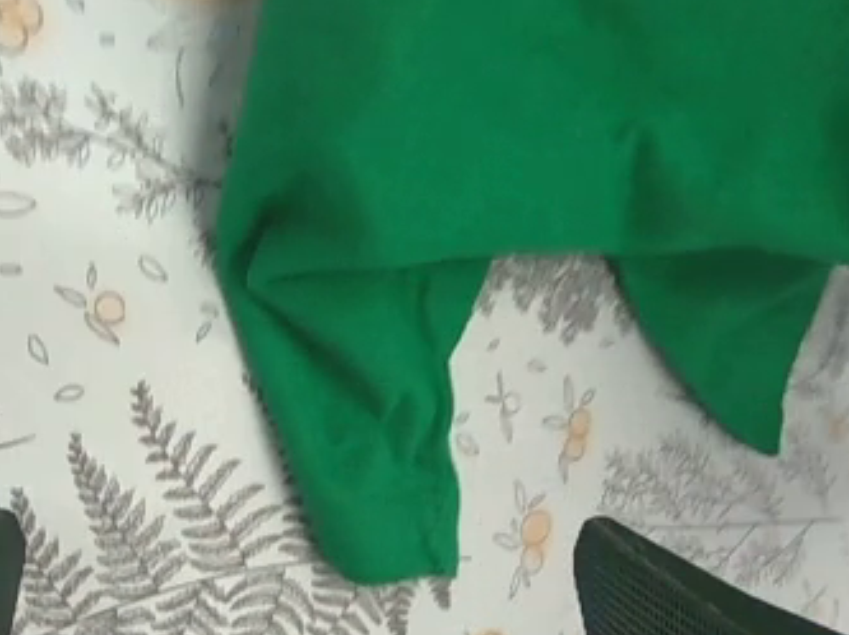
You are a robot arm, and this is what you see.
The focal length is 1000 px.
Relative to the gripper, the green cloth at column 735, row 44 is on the right.
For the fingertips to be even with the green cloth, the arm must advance 0.162 m.
